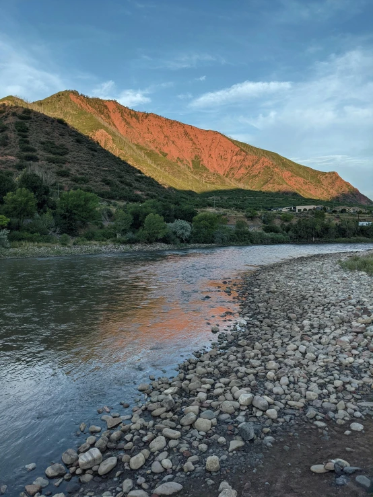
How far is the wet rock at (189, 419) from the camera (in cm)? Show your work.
Edges: (181, 425), (195, 414)
True span ≈ 28.4 cm
Span in pixels = √((195 − 181)² + (425 − 414)²) = 18 px
Focal length ≈ 330 px
Depth = focal length × true span ÷ span in pixels = 330 × 28.4 ÷ 18 = 520.7 cm
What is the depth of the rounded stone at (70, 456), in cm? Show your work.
Edges: (69, 448), (69, 465)
True span ≈ 23.8 cm
Span in pixels = 465 − 448 = 17 px
Depth = focal length × true span ÷ span in pixels = 330 × 23.8 ÷ 17 = 462.0 cm
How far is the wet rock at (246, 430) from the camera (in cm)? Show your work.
Edges: (246, 422), (246, 441)
True span ≈ 27.7 cm
Span in pixels = 441 − 422 = 19 px
Depth = focal length × true span ÷ span in pixels = 330 × 27.7 ÷ 19 = 481.1 cm
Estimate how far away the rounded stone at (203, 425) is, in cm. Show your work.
Edges: (193, 424), (211, 424)
True span ≈ 28.1 cm
Span in pixels = 211 − 193 = 18 px
Depth = focal length × true span ÷ span in pixels = 330 × 28.1 ÷ 18 = 515.2 cm
